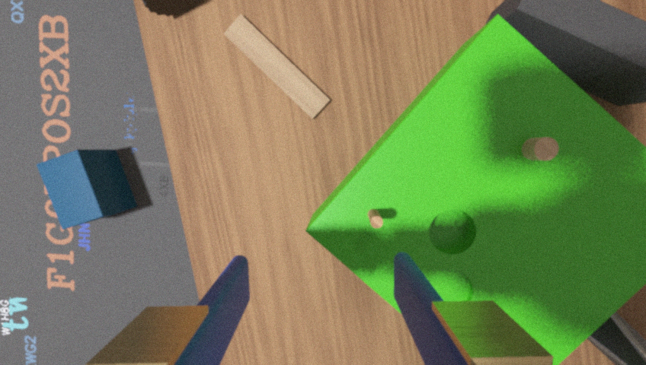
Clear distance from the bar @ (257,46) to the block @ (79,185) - 4 inches
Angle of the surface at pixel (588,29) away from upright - 90 degrees
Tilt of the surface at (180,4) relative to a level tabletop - 90 degrees
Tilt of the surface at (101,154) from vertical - 0 degrees
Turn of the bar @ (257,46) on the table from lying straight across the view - 44 degrees
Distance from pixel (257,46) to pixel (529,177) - 7 inches
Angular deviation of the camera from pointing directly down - 7 degrees
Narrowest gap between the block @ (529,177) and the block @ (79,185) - 5 inches
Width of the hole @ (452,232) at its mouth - 1 inch
